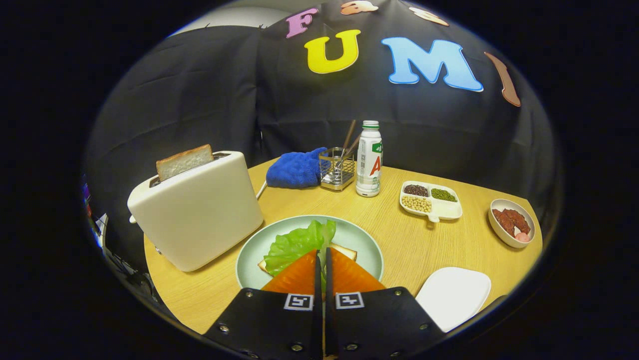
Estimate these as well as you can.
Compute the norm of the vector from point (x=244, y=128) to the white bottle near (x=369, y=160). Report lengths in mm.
917 millimetres
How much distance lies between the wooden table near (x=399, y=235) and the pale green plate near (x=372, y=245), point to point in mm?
84 millimetres
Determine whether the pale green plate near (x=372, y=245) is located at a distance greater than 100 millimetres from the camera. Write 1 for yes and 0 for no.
1
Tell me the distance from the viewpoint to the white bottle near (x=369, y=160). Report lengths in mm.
359 millimetres
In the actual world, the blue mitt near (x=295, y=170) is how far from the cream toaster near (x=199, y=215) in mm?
307 millimetres
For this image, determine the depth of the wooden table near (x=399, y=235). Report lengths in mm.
268 millimetres
